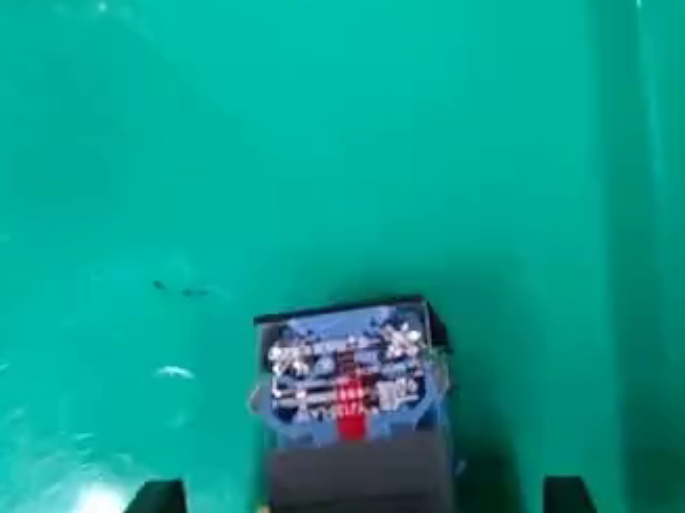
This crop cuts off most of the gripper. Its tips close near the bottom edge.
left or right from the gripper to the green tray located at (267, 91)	left
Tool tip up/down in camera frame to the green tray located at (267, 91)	up
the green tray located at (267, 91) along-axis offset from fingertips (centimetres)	4
